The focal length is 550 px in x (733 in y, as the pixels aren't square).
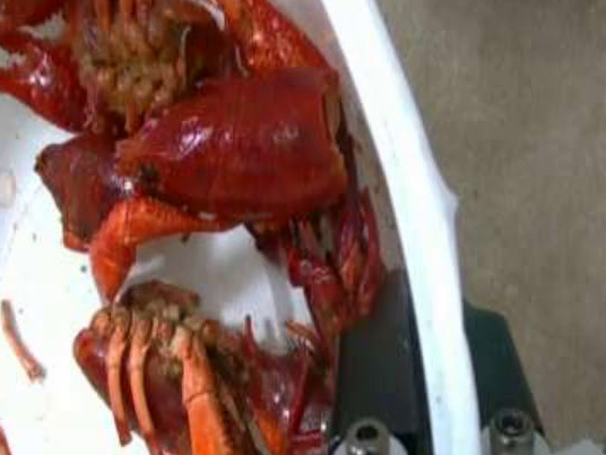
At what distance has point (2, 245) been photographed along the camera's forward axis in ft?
0.68

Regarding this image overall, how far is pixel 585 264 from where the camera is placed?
657 mm

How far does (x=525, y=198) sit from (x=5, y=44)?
0.64 metres

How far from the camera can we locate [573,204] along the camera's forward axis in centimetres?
66.5

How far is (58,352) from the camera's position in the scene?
0.682 ft

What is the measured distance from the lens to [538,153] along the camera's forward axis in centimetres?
68.7

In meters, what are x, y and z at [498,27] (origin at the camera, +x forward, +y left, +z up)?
(0.714, -0.259, 0.198)

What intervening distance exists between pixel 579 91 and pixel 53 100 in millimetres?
652

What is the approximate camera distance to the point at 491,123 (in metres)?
0.72

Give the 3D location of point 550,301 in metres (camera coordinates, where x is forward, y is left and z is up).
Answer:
(0.675, -0.318, -0.072)

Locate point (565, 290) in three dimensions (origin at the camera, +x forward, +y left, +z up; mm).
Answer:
(667, -335, -60)

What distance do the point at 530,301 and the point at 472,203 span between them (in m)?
0.12

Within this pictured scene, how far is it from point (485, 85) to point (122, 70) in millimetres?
638

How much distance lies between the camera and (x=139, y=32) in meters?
0.17

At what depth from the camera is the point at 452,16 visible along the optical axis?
0.74m

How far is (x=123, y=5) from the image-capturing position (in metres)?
0.17
